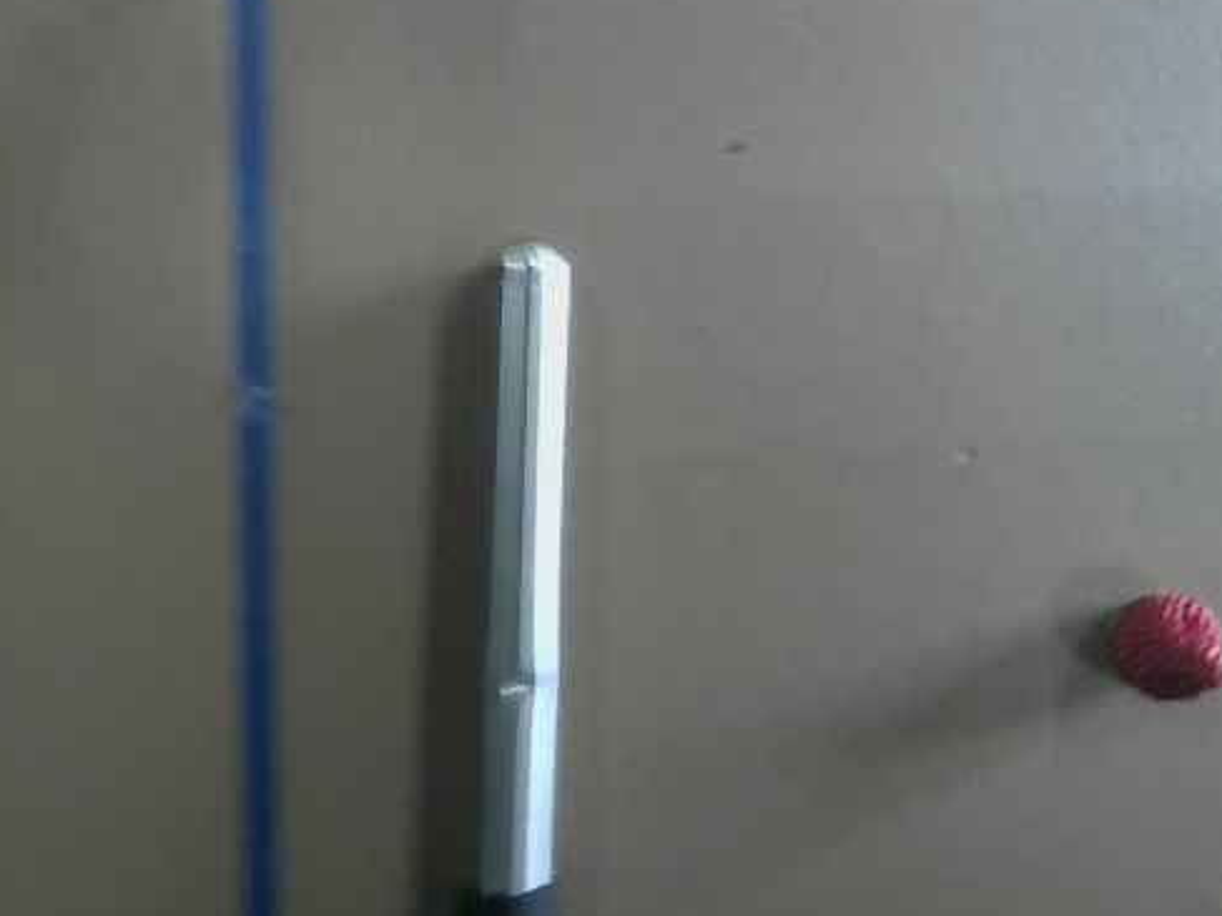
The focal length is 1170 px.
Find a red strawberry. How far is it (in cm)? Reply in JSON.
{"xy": [1170, 648], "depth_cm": 34.7}
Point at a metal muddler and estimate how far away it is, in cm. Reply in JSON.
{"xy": [525, 575], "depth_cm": 31.5}
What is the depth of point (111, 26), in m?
0.314
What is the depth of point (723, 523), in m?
0.341
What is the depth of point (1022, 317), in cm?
35.2
